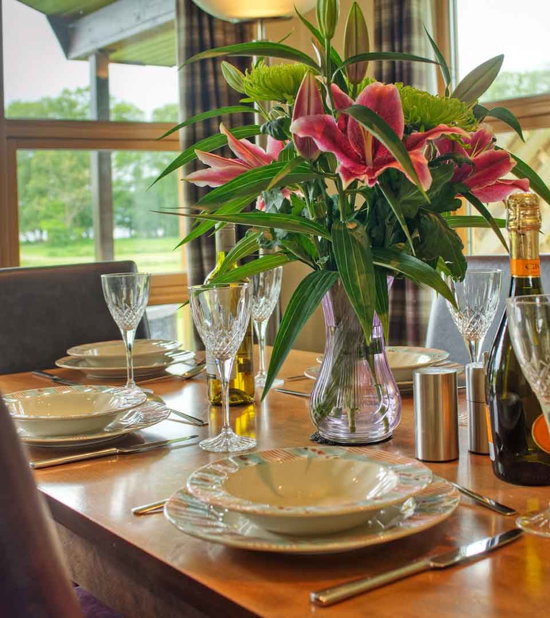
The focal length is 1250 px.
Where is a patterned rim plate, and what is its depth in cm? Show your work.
Location: (333, 543)
Edge pixels: (169, 521), (451, 514)
Size in the image = sqrt((451 - 169)^2 + (521 - 514)^2) = 282 px
Actual size: about 26.1 cm
Distance = focal length * actual size / size in the image = 1250 * 26.1 / 282 = 115.7 cm
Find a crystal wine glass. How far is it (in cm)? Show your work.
Location: (223, 346)
Edge pixels: (220, 285), (227, 451)
Size in the image = sqrt((227 - 220)^2 + (451 - 285)^2) = 166 px
Actual size: about 19.6 cm
Distance = focal length * actual size / size in the image = 1250 * 19.6 / 166 = 147.6 cm
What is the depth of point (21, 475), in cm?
95.5
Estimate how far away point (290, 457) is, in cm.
129.5
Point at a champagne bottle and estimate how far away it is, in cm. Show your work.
Location: (506, 371)
Edge pixels: (516, 483), (521, 193)
Size in the image = sqrt((521 - 516)^2 + (483 - 193)^2) = 290 px
Actual size: about 30.9 cm
Distance = focal length * actual size / size in the image = 1250 * 30.9 / 290 = 133.2 cm
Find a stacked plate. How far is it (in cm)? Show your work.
Location: (310, 500)
Edge pixels: (164, 508), (456, 495)
Size in the image = sqrt((456 - 164)^2 + (508 - 495)^2) = 292 px
Actual size: about 27.9 cm
Distance = focal length * actual size / size in the image = 1250 * 27.9 / 292 = 119.4 cm
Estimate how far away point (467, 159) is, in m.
1.454
